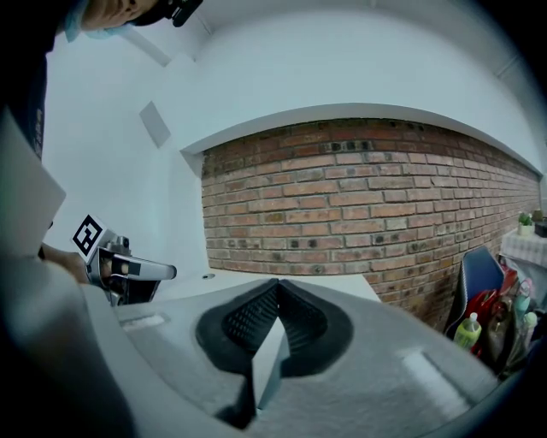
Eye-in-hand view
<question>which is nearer, the surface at x=211, y=121 or the surface at x=377, y=112</question>
<answer>the surface at x=377, y=112</answer>
<question>camera to the surface at x=387, y=248 distance pls</question>
<answer>around 45.2 centimeters</answer>
<question>For this image, determine the depth of the surface at x=178, y=270.</question>
<answer>around 52.6 centimeters</answer>
<question>Where along the depth axis is the surface at x=360, y=268, counting from the camera?</question>
<answer>around 48.6 centimeters</answer>
<question>What depth would a depth sensor at the camera report for the surface at x=185, y=163?</question>
<answer>around 61.9 centimeters</answer>
<question>Report the depth value at the surface at x=284, y=259.</question>
<answer>around 57.8 centimeters</answer>
<question>Compute the norm of the vector from the surface at x=211, y=121 to the surface at x=377, y=112.</question>
<answer>around 74.4 centimeters</answer>
